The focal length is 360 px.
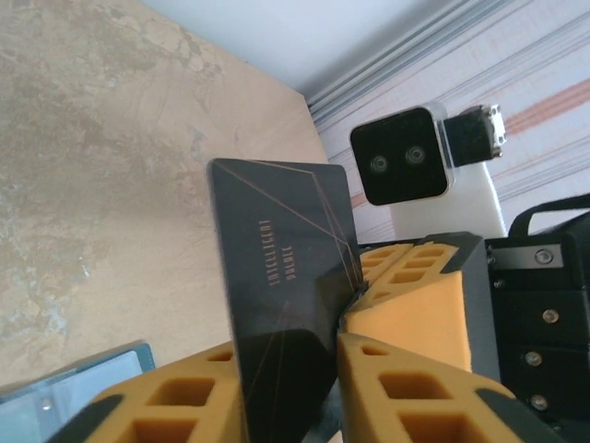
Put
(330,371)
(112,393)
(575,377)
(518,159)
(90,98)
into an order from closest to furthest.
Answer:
(112,393) → (330,371) → (575,377) → (90,98) → (518,159)

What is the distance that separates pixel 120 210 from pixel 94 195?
2.6 centimetres

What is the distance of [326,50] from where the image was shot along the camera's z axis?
2.590ft

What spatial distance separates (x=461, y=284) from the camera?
0.101m

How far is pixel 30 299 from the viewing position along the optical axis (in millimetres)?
248

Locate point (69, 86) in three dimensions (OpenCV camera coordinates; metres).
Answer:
(-0.213, -0.127, 0.341)

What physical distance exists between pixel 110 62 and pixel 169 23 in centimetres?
16.2

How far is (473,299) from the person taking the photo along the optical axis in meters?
0.111

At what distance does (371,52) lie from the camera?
801 millimetres

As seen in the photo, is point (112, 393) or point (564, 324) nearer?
point (112, 393)

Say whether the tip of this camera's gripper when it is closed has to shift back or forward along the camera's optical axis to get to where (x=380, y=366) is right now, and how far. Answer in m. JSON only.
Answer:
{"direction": "back", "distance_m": 0.022}

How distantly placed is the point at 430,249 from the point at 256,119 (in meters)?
0.514

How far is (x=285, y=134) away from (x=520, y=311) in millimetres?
573

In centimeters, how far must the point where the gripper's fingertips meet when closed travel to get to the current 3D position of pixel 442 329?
4.1

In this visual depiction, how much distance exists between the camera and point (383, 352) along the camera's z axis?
79 millimetres

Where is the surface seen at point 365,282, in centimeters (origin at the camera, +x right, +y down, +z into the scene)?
(2.3, 2.0, 11.3)

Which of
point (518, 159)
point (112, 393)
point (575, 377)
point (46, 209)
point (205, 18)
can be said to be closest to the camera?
point (112, 393)

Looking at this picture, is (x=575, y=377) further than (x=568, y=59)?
No

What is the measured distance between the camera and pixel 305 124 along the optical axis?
76.5 cm

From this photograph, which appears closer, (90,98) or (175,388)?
(175,388)

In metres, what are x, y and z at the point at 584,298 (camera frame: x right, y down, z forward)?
(0.105, 0.028, 0.127)

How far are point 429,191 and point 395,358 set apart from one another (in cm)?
10.3

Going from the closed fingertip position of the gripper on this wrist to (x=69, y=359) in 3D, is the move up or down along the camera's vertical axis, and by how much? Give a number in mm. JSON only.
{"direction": "down", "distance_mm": 65}

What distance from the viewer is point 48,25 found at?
0.350 m

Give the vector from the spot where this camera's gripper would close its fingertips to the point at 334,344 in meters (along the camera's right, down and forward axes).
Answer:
(0.011, -0.001, 0.001)

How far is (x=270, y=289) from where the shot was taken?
77mm

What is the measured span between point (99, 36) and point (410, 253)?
1.397ft
